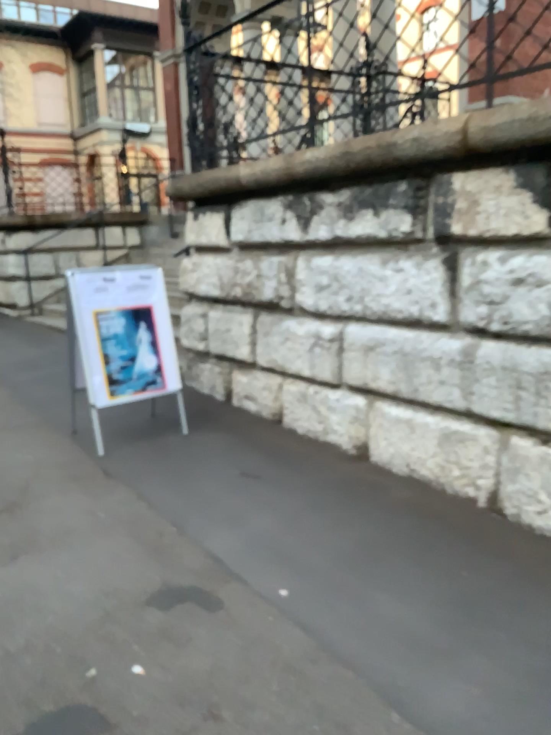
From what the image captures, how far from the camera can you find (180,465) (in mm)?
3775

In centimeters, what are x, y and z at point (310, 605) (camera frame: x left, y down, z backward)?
(-14, 94, -237)

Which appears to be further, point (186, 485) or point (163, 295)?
point (163, 295)

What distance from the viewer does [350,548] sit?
2770 mm

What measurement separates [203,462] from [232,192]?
6.83 ft

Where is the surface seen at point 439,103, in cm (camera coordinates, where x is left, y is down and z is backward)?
(-85, -132, -321)

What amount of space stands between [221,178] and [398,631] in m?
3.47

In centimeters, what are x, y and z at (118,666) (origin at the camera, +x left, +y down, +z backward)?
(52, 103, -208)

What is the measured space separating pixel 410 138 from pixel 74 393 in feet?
9.06

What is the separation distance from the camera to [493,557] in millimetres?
2680

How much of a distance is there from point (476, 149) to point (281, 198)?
1667mm

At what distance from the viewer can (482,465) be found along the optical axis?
123 inches

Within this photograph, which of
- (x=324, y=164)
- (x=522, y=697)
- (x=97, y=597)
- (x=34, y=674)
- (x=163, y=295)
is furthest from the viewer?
(x=163, y=295)

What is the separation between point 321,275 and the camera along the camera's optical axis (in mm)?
4004

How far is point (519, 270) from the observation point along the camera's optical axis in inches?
113

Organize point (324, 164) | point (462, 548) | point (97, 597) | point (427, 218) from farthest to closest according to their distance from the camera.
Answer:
point (324, 164) > point (427, 218) > point (462, 548) > point (97, 597)

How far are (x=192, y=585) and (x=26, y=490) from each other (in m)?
1.41

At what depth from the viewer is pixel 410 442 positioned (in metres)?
3.49

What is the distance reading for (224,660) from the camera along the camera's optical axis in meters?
2.09

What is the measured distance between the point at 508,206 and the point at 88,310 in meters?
2.59

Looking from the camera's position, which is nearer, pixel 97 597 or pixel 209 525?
pixel 97 597

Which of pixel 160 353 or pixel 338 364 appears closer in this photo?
pixel 338 364

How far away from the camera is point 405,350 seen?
3463 millimetres
